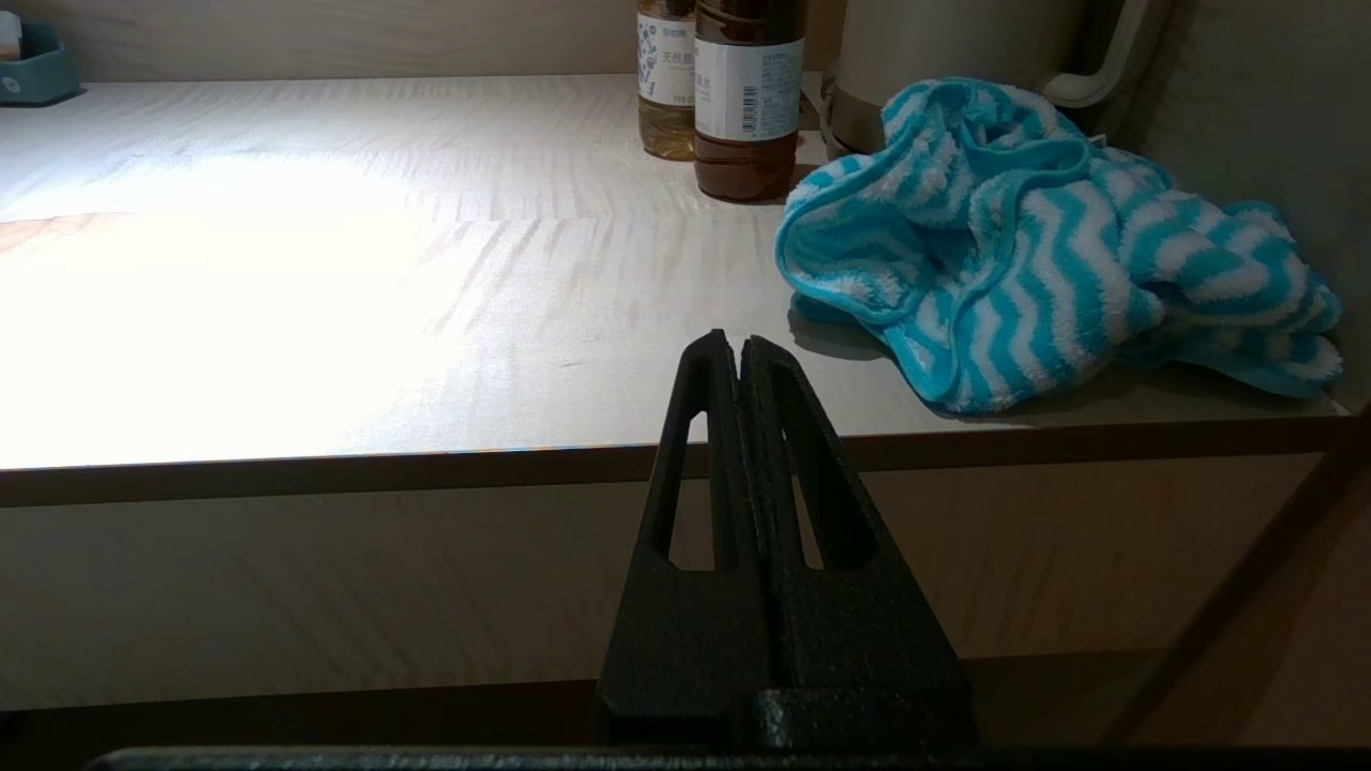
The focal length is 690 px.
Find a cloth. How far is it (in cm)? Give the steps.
Pixel: (1002, 242)
Endpoints: (1007, 407), (1127, 153)
Apparent size = √((1127 − 1007)² + (407 − 153)²) = 281 px
Real size ≈ 12.0 cm
Distance = focal length × real size / apparent size = 690 × 12.0 / 281 = 29.5 cm
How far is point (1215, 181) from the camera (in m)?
0.336
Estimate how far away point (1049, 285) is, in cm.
26.4
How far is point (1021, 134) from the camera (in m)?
0.312
